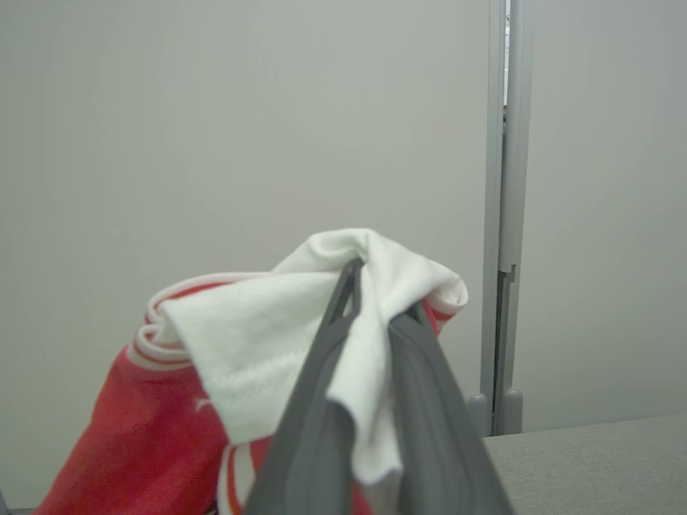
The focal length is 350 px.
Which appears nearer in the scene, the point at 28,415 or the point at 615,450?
the point at 615,450

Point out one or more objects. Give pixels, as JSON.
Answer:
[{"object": "garment", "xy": [261, 336]}]

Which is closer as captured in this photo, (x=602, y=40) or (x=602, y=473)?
(x=602, y=473)

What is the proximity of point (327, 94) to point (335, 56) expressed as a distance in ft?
0.198

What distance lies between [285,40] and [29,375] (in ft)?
2.417

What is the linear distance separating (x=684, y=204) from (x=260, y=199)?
803 mm

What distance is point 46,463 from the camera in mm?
717

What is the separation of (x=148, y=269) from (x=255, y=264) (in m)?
0.177

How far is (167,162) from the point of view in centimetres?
59.4

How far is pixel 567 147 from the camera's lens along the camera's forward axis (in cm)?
58.1

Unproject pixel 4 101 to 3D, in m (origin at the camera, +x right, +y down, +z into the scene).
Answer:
(-0.536, -0.246, 0.575)

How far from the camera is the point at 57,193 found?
1.981ft

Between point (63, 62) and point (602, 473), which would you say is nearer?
point (602, 473)

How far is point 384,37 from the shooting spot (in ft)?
1.800

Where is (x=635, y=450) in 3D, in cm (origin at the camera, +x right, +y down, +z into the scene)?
(32.1, 21.5, 34.9)

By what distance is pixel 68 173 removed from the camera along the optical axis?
23.54 inches

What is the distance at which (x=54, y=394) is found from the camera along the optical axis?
677 millimetres

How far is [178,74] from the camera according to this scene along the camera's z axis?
565mm
